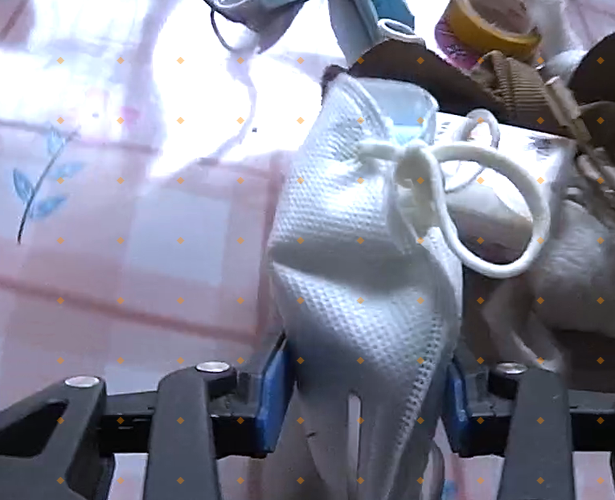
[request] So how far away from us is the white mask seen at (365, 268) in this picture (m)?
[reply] 0.128
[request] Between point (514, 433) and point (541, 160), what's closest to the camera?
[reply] point (514, 433)
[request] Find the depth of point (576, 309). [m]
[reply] 0.203
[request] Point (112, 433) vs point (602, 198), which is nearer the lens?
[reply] point (112, 433)
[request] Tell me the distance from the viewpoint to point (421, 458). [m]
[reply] 0.124
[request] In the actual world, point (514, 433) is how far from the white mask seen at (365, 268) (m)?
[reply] 0.056
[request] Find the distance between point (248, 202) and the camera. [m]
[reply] 0.223
